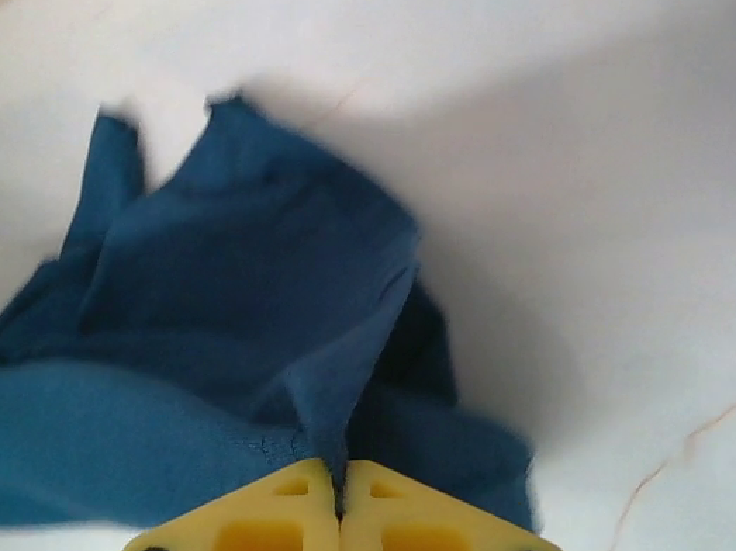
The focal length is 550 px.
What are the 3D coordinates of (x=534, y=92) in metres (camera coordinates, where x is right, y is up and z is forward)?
(0.081, 0.090, 0.278)

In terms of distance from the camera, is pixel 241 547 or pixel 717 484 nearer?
pixel 241 547

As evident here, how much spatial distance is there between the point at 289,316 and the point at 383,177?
0.307ft

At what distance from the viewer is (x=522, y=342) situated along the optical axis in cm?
26.0

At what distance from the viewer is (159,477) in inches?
8.74

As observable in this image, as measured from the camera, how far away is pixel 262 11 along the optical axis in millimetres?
368

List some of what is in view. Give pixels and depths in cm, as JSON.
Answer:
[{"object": "cloth", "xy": [241, 319], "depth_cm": 32.3}]

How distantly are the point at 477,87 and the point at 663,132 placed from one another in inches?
3.57

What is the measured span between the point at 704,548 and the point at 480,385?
0.105 meters

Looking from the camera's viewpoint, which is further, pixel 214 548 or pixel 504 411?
pixel 504 411

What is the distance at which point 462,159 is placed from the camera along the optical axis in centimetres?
28.9

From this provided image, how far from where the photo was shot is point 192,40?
0.395 meters

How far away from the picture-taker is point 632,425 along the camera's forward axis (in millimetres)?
236

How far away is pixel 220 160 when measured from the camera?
1.139ft

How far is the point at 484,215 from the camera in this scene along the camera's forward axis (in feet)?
0.914

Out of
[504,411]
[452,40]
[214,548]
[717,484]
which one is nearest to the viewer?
[214,548]

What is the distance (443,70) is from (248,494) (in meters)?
0.272

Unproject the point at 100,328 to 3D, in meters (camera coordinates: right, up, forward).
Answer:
(-0.179, -0.035, 0.358)
